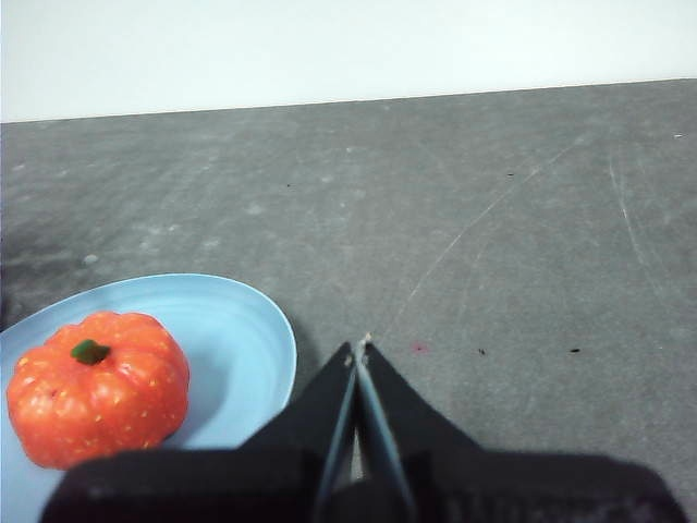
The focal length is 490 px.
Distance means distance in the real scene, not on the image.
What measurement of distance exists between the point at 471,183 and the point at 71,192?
0.421 metres

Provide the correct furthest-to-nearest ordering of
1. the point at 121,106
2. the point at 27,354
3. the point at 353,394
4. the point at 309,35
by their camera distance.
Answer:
1. the point at 121,106
2. the point at 309,35
3. the point at 27,354
4. the point at 353,394

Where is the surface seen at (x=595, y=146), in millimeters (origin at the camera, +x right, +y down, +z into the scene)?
(249, -119, 518)

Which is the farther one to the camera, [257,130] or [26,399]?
[257,130]

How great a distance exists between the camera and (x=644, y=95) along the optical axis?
2.112 ft

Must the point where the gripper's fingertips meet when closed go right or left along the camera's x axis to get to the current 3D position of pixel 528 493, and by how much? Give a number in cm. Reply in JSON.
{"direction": "right", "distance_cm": 1.8}

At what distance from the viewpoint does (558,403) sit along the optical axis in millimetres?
257

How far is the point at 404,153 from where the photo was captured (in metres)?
0.551

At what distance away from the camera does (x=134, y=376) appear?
0.739ft

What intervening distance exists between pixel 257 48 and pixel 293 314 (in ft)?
1.662

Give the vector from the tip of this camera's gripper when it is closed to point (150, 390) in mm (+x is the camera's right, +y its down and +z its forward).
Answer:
(-95, 34, 93)

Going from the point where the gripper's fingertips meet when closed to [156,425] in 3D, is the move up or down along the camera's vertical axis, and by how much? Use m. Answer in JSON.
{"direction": "down", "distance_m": 0.052}

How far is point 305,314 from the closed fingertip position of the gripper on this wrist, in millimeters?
204

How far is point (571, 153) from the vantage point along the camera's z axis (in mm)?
510

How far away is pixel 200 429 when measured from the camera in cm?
25.9

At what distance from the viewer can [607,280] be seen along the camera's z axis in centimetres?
33.4

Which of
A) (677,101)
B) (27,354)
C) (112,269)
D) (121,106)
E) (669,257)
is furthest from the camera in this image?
(121,106)

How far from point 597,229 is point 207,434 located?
1.041ft

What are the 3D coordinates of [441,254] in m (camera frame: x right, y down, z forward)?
(0.065, -0.004, 0.378)

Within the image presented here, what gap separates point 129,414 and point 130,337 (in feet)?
0.128

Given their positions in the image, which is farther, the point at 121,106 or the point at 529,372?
the point at 121,106

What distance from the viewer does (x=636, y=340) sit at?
28.7 cm

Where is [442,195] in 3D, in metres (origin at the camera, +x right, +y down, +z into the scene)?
(0.080, -0.060, 0.457)

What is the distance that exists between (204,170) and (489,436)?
17.13 inches

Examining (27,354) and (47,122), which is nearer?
(27,354)

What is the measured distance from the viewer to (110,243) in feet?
1.422

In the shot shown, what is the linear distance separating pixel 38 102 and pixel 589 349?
844 millimetres
